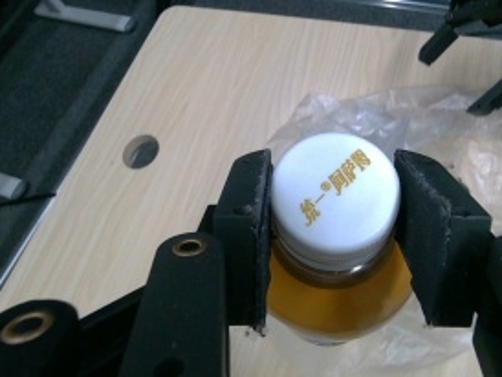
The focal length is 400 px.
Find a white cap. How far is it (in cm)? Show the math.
Position in the image: (334, 178)
Edges: (335, 134), (335, 269)
Size in the image = 269 - 134 = 135 px
Physical size: about 3.2 cm
Distance = focal length * physical size / size in the image = 400 * 3.2 / 135 = 9.5 cm
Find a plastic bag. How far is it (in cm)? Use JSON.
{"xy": [411, 118], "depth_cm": 43.4}
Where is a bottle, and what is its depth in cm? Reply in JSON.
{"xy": [339, 288], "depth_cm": 10.1}
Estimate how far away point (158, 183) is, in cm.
48.1
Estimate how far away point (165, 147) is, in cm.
50.3
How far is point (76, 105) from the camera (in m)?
1.46
